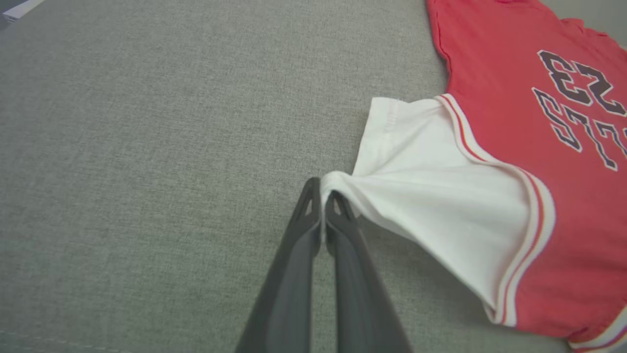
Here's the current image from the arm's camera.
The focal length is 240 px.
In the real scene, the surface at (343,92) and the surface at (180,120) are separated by 113 mm, point to point.
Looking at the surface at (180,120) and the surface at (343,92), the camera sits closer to the surface at (180,120).
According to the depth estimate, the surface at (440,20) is 249 mm from the camera.
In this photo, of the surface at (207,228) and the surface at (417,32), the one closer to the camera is the surface at (207,228).
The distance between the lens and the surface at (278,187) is 141 mm.
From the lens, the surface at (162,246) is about 120 mm away.
